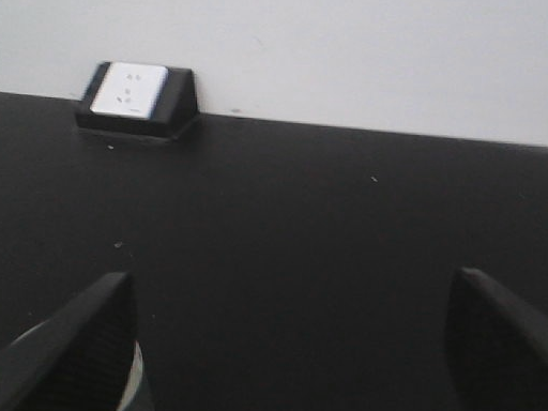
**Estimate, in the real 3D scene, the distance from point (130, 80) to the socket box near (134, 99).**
~0.034 metres

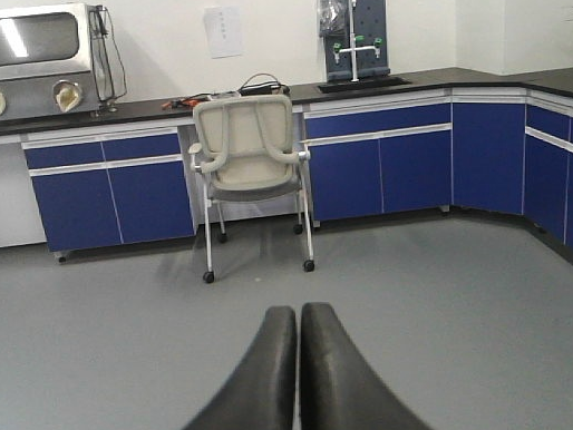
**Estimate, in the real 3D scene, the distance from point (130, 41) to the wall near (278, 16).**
~0.892 metres

